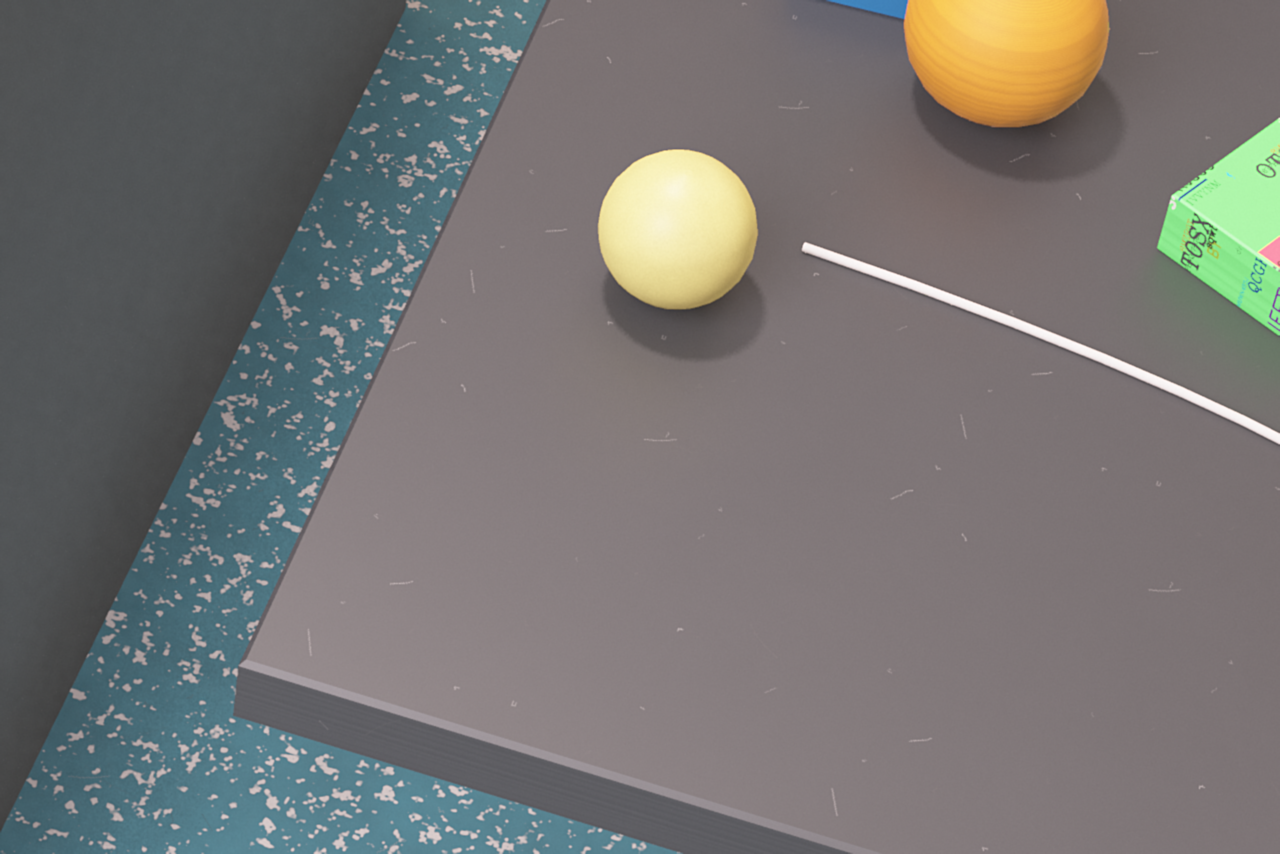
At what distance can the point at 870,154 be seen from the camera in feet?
6.344

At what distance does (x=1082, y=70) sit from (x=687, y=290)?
188 millimetres

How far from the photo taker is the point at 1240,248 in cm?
188.6

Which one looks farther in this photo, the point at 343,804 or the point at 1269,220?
the point at 343,804

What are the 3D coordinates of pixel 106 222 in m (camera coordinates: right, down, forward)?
(-0.247, -0.095, 2.399)

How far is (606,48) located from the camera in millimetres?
1955

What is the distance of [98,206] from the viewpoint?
237.3 centimetres

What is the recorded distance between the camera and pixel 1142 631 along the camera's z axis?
1.787 meters

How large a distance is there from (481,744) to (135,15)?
27.52 inches

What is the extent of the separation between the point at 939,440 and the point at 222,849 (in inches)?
32.68

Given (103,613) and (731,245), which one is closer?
(731,245)

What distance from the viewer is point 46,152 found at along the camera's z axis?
224.2 cm

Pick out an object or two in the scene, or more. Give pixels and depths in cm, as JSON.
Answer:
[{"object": "ball", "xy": [677, 229], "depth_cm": 182.4}]

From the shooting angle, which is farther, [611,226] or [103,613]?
[103,613]

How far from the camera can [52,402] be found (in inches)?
94.43

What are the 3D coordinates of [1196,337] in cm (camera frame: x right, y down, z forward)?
(20.2, -3.3, 188.9)

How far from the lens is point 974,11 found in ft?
6.248

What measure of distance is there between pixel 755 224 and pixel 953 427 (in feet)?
0.331
